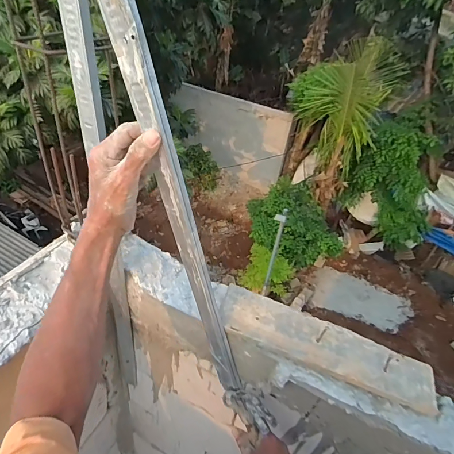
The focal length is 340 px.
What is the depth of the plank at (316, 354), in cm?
51.4
